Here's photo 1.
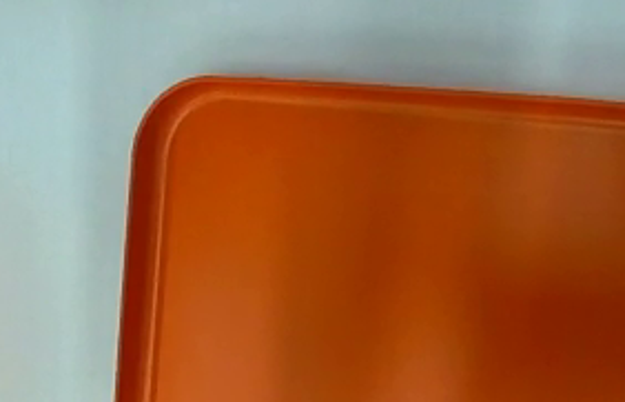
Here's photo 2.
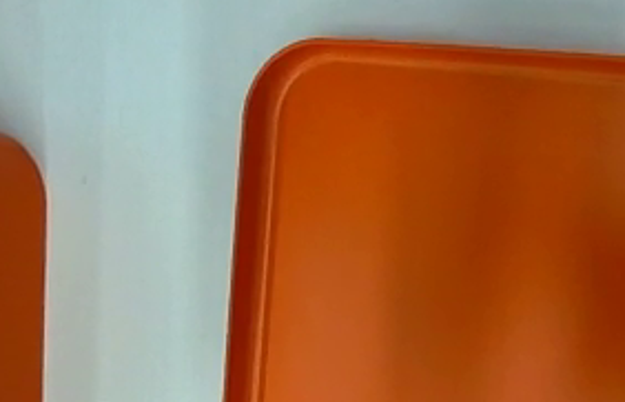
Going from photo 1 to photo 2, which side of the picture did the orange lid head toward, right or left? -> right
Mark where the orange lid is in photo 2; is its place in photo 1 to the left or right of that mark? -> left
